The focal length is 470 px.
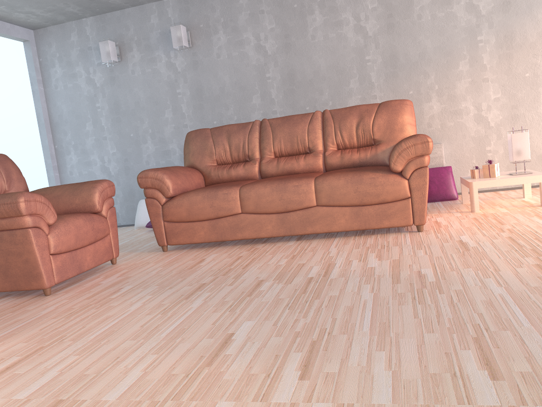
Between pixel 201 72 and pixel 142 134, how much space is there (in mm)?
1019

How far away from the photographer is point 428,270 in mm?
2276

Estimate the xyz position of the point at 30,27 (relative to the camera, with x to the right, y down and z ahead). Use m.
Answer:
(-2.83, -2.07, 5.53)

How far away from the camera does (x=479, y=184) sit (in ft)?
11.8

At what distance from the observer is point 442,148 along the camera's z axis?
178 inches

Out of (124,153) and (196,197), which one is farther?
(124,153)

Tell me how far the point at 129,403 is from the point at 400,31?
4.33 metres

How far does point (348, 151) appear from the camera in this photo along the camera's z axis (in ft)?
12.6

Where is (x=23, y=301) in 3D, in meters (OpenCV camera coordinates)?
(-1.42, 0.56, 2.70)

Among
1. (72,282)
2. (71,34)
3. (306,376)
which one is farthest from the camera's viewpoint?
(71,34)

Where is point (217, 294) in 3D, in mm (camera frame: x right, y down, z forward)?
(-267, 453, 2330)

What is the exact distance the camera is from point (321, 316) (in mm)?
1855

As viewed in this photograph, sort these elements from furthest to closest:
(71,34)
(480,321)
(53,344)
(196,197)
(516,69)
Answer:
1. (71,34)
2. (516,69)
3. (196,197)
4. (53,344)
5. (480,321)

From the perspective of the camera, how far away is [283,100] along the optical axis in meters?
5.01

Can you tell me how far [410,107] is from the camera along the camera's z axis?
3843mm

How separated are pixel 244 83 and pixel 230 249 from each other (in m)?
2.32

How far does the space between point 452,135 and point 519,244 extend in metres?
2.33

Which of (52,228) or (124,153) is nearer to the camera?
(52,228)

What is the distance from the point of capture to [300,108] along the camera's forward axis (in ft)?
16.3

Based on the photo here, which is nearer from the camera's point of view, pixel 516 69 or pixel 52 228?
pixel 52 228

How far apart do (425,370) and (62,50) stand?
5.64 m

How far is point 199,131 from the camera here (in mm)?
4311

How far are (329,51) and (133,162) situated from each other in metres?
2.58
